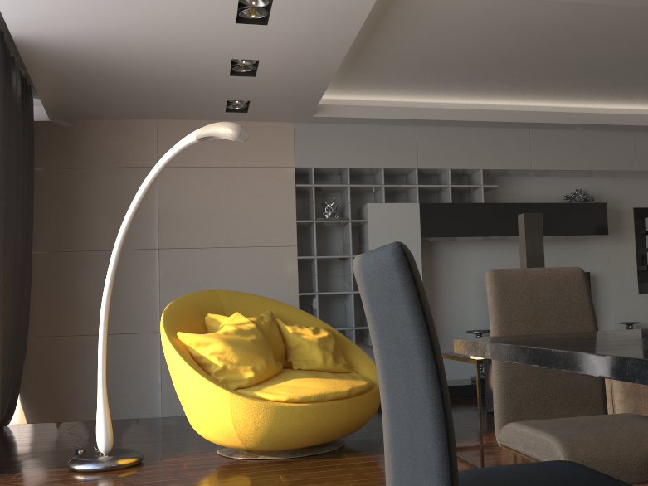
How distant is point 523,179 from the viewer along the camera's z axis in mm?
7253

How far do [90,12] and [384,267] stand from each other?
3394 mm

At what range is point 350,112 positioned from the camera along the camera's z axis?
21.0 ft

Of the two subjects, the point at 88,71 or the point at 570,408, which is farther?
the point at 88,71

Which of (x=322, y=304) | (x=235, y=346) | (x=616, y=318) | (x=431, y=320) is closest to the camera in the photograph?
(x=431, y=320)

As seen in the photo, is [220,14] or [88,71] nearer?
[220,14]

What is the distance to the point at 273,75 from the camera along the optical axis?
5224 mm

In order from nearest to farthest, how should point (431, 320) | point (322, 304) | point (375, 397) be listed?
point (431, 320), point (375, 397), point (322, 304)

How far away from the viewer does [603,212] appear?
22.8 feet

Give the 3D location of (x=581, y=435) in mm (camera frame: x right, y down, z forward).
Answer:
(693, 521, 1913)

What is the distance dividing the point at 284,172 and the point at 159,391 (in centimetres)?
212

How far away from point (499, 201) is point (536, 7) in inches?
114

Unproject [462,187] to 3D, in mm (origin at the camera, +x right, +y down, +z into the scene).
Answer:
(1295, -524, 6744)

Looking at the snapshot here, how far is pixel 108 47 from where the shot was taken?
465 centimetres

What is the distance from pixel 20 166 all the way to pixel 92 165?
86 cm

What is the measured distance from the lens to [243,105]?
607 cm

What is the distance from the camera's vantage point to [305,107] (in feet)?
19.9

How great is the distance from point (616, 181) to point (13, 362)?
5866 millimetres

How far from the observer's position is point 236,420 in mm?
3923

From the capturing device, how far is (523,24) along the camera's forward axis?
15.7ft

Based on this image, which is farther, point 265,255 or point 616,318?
point 616,318

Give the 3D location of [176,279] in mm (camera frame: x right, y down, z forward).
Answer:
(-1231, 311, 6247)

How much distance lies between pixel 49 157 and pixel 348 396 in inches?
140
